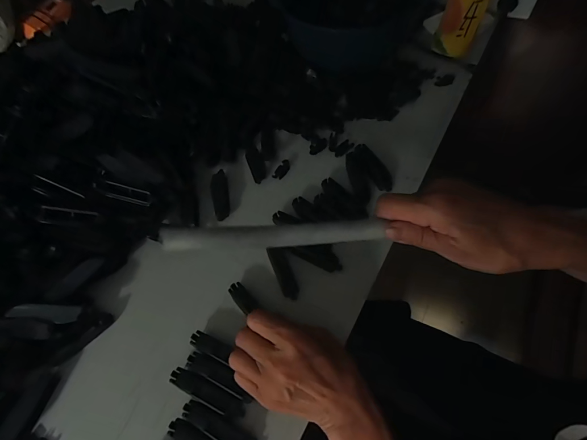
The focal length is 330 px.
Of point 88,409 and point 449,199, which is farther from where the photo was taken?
point 88,409

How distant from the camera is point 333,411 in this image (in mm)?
267

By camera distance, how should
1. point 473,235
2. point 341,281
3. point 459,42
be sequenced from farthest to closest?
point 459,42 > point 341,281 > point 473,235

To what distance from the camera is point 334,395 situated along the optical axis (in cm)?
26.6

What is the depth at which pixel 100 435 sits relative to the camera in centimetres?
29.2

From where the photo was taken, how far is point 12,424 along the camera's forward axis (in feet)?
0.947

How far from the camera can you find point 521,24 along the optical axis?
0.665 m

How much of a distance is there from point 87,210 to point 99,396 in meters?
0.191

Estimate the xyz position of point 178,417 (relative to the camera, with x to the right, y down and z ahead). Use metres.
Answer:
(-0.104, 0.178, 0.292)

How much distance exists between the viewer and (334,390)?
10.48 inches

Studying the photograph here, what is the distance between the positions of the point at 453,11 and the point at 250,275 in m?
0.495

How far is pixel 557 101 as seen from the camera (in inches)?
29.51

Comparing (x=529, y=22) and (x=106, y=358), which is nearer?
(x=106, y=358)

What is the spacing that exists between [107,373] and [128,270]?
0.363 ft

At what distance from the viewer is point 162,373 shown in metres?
0.313

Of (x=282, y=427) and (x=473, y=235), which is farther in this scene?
(x=282, y=427)

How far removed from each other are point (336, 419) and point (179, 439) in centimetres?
13.7

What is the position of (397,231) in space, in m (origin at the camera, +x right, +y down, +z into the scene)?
(0.082, 0.010, 0.269)

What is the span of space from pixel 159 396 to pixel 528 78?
89.5cm

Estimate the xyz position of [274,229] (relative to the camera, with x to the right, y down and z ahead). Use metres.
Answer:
(-0.015, 0.008, 0.266)

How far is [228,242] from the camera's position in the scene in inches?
10.20

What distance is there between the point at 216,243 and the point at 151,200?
0.554ft

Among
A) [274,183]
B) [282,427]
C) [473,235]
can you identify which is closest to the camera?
[473,235]
